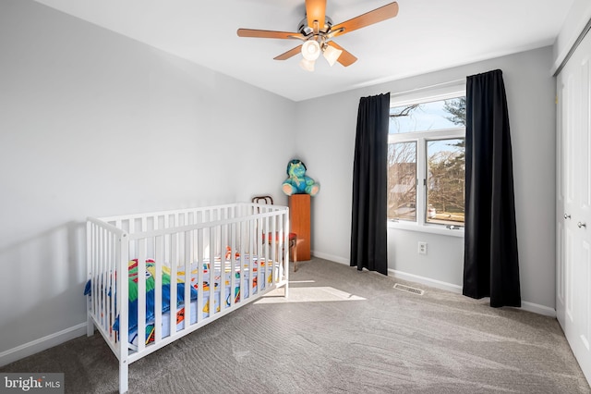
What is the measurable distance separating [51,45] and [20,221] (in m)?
1.18

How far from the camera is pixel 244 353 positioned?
5.72ft

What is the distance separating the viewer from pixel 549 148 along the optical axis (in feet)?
7.23

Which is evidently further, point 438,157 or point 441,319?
point 438,157

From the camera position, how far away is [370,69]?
276 centimetres

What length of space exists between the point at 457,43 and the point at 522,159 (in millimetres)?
1148

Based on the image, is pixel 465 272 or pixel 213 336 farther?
pixel 465 272

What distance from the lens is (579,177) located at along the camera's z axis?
1.66 m

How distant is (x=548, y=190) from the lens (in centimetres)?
222

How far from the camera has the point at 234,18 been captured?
1.88 meters

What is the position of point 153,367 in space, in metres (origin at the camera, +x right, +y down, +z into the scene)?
(-0.86, 1.04, 1.62)

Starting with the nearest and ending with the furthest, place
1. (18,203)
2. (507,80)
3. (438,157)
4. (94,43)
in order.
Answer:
(18,203) < (94,43) < (507,80) < (438,157)

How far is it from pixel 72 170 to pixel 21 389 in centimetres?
132

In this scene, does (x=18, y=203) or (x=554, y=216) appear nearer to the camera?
(x=18, y=203)

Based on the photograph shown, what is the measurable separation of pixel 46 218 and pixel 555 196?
3836 millimetres

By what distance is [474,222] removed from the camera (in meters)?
2.46

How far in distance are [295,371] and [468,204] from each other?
6.94ft

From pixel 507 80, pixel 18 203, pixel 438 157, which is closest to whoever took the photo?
pixel 18 203

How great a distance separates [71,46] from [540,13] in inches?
128

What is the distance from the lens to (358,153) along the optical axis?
322 centimetres

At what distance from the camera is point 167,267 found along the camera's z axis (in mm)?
2082

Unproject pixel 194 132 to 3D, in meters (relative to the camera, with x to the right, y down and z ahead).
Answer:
(-1.02, -0.65, 2.68)

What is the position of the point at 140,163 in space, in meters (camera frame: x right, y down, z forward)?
(-1.32, -0.29, 2.27)
